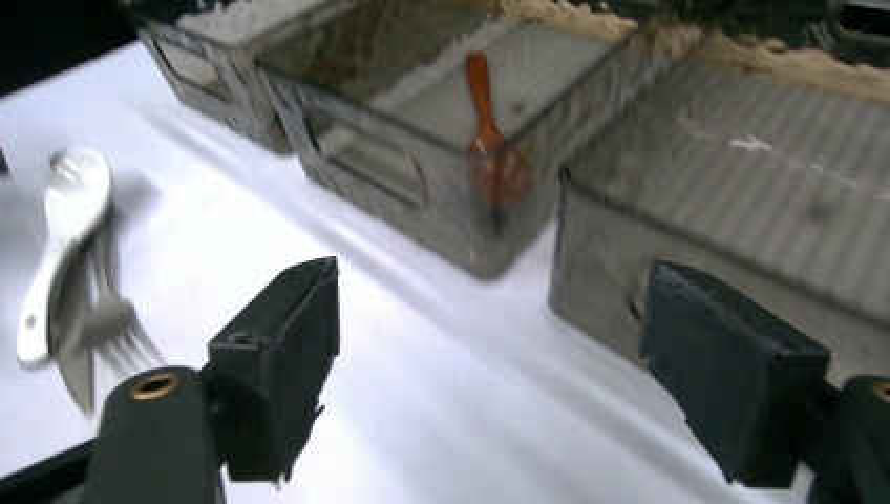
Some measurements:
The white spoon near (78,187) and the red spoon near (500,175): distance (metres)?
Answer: Taking depth into account, the white spoon near (78,187) and the red spoon near (500,175) are 0.259 m apart.
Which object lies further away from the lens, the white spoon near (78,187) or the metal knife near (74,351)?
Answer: Between the metal knife near (74,351) and the white spoon near (78,187), the one that lies farther from the camera is the white spoon.
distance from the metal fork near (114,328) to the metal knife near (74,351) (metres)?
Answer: From the metal fork near (114,328) to the metal knife near (74,351) it is 0.019 m.
